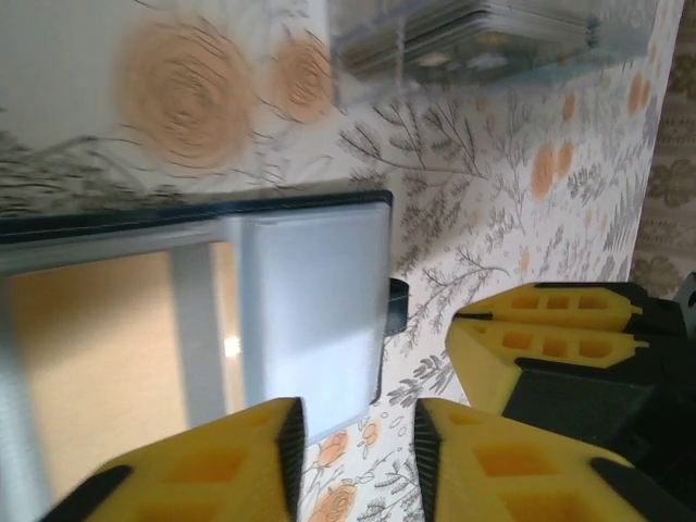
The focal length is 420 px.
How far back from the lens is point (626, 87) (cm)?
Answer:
about 40.2 cm
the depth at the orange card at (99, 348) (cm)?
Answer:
about 10.7 cm
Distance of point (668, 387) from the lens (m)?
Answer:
about 0.119 m
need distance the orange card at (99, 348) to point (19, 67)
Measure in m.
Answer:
about 0.067 m
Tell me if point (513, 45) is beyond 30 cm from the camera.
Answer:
no
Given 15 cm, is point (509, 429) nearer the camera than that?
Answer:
yes
